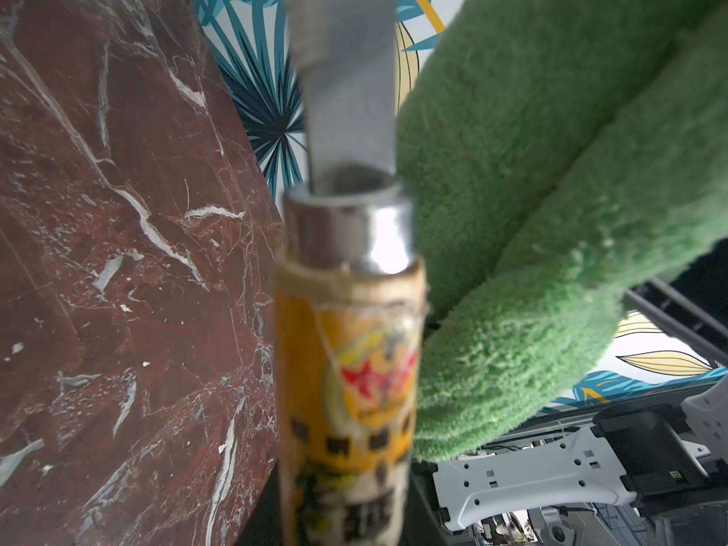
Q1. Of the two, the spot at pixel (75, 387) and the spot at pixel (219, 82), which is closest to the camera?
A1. The spot at pixel (75, 387)

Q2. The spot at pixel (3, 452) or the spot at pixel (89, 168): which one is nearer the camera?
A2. The spot at pixel (3, 452)

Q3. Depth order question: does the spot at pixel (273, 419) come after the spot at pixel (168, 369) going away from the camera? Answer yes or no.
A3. Yes

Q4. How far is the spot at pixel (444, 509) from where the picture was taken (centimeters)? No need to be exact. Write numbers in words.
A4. Thirty-four centimetres

